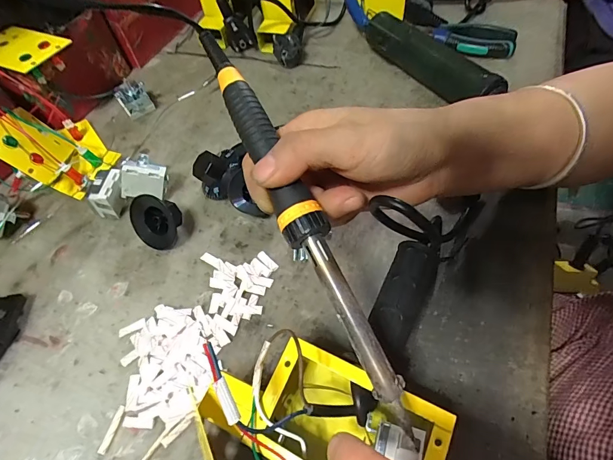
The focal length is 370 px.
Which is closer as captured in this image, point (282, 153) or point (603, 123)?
point (282, 153)

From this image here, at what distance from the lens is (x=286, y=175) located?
186 mm

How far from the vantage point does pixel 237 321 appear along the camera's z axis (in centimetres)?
27.7

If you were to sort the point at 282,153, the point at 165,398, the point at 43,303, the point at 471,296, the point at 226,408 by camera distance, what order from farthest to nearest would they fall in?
1. the point at 43,303
2. the point at 471,296
3. the point at 165,398
4. the point at 282,153
5. the point at 226,408

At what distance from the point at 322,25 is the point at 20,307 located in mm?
460

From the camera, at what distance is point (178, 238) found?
32.9 centimetres

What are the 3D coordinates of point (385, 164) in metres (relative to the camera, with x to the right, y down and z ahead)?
(0.041, -0.034, 0.191)

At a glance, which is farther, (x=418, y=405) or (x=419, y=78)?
(x=419, y=78)

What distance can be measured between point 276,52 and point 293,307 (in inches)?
12.76

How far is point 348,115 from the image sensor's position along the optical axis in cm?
19.8

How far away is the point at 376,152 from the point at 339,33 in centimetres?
37.6

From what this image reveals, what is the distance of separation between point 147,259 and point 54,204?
133mm

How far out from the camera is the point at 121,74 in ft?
1.57

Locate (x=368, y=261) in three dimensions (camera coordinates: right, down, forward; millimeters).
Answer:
(50, 26, 299)

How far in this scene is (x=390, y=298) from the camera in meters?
0.23

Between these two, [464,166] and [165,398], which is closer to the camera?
[464,166]

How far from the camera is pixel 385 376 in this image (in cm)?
17.0

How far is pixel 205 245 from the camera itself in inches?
12.73

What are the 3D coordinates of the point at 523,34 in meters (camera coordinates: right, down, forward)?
(0.260, -0.234, 0.446)

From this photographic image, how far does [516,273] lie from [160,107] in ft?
1.34

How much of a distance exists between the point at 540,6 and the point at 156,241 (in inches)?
22.33

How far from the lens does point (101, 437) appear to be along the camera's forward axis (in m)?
0.24

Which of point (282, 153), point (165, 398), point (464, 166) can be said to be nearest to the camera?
point (282, 153)
